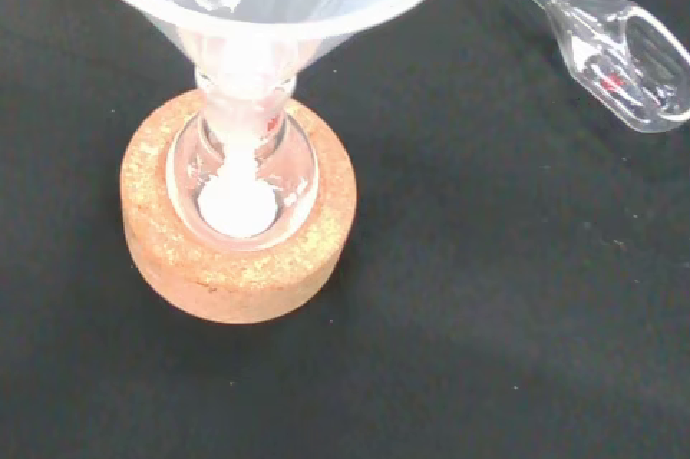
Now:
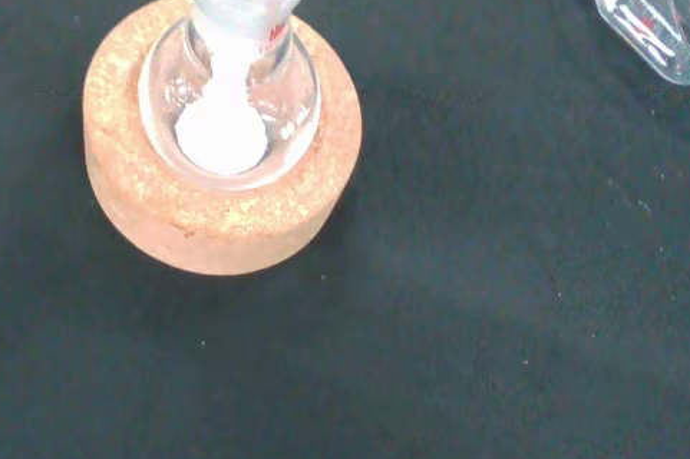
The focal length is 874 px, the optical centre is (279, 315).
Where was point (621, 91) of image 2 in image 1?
[594, 142]
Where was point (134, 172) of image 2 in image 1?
[164, 241]
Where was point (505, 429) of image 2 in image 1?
[499, 448]
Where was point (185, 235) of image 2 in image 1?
[209, 291]
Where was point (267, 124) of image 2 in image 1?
[276, 193]
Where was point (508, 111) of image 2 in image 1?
[491, 167]
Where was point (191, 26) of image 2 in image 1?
[204, 122]
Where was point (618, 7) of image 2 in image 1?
[588, 67]
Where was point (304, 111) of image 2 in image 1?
[304, 182]
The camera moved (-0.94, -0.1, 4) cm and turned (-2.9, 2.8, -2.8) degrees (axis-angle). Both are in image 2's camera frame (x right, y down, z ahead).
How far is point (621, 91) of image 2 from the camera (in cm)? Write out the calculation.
Match in image 1: (594, 142)
Lens distortion: small
Corrected for the turn = (594, 142) rotated by (2.9, -2.8, 2.8) degrees = (559, 113)
Shift in x = 559 - 621 = -62 px
Pixels from centre = 559 - 279 = 280 px
Depth = (focal length * move right - pixels from centre * move ahead) / shift = (874 * (-0.94) - 280 * 4) / (-62) = (-821.56 - 1120) / (-62) = -1941.56 / (-62) = 31.3 cm
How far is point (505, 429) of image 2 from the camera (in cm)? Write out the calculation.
Match in image 1: (499, 448)
Lens distortion: small
Corrected for the turn = (499, 448) rotated by (2.9, -2.8, 2.8) degrees = (447, 411)
Shift in x = 447 - 505 = -58 px
Pixels from centre = 447 - 279 = 168 px
Depth = (focal length * move right - pixels from centre * move ahead) / shift = (874 * (-0.94) - 168 * 4) / (-58) = (-821.56 - 672) / (-58) = -1493.56 / (-58) = 25.8 cm
